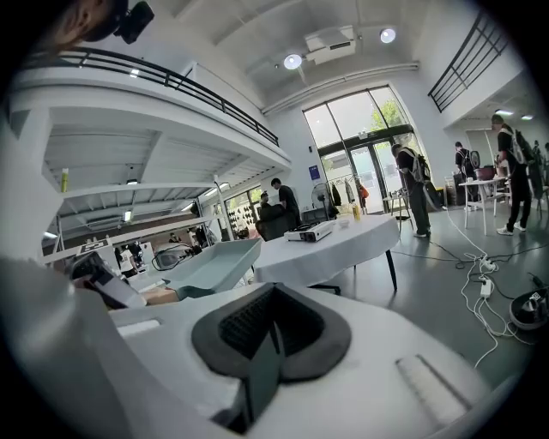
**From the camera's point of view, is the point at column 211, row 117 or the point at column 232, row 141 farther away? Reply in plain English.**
Looks like the point at column 232, row 141.

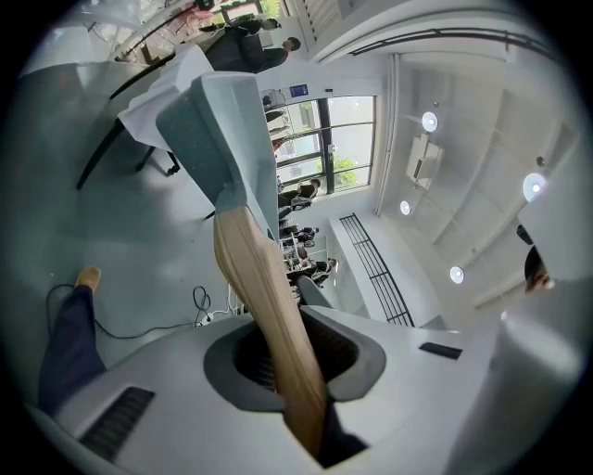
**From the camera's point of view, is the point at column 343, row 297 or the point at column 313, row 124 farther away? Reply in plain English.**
Looks like the point at column 343, row 297.

